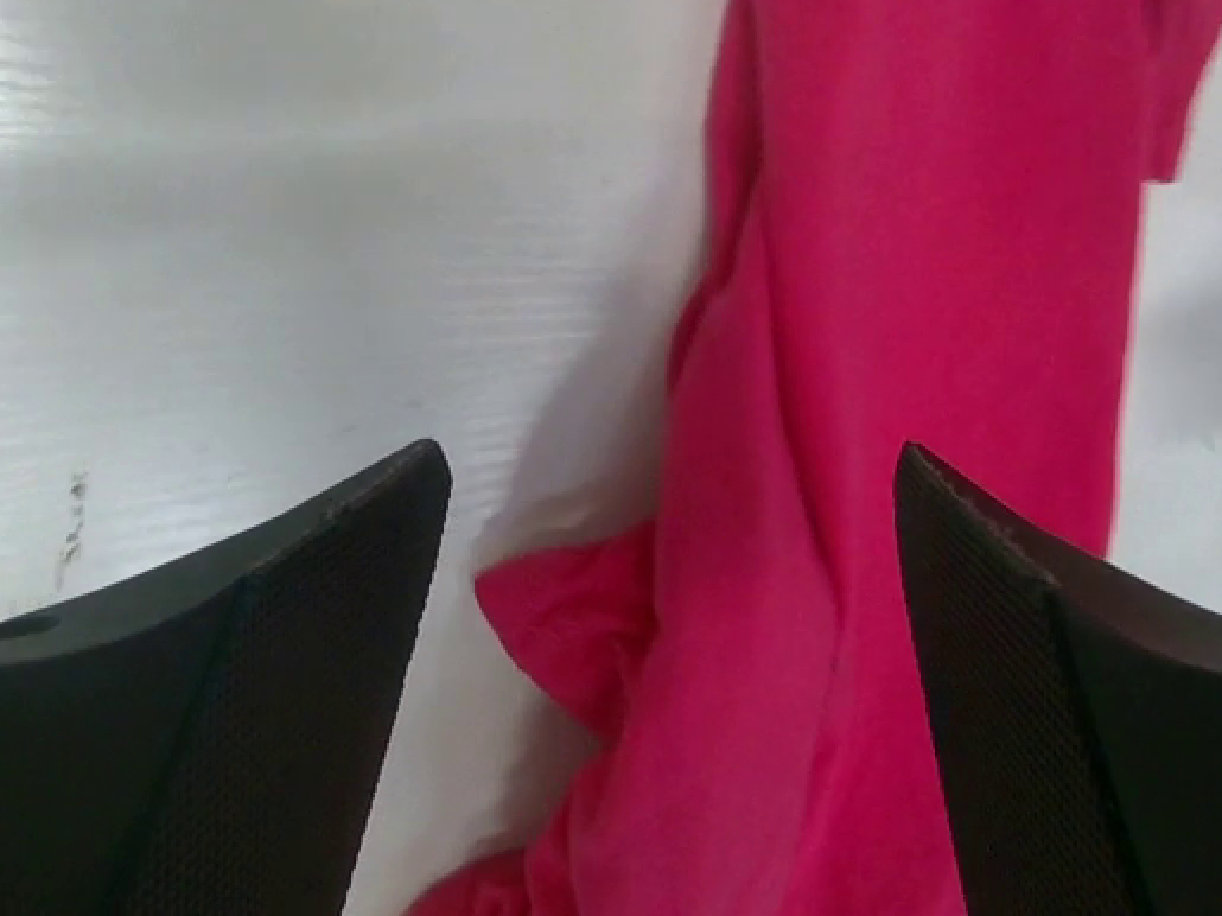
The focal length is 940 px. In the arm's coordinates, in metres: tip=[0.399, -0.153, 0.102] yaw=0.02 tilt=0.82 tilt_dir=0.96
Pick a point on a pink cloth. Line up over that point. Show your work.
Pink cloth: pixel (974, 20)
Spot straight below the gripper: (485, 349)
Offset right in the picture ≈ 0.130 m
Offset up in the picture ≈ 0.078 m
Picture right, in the arm's axes = (cos(yaw), sin(yaw)) = (cos(0.02), sin(0.02)) = (1.000, 0.020)
Picture up, in the arm's axes = (-sin(yaw), cos(yaw)) = (-0.020, 1.000)
Move = offset right × picture right + offset up × picture up = 0.130 × (1.000, 0.020) + 0.078 × (-0.020, 1.000) = (0.128, 0.081) m
Goal = tip + move = (0.399, -0.153) + (0.128, 0.081) = (0.527, -0.072) m
Distance to move = √(0.128² + 0.081²) = 0.151 m
Already lined up (within 0.02 m)? 0.151 ≥ 0.02, so no
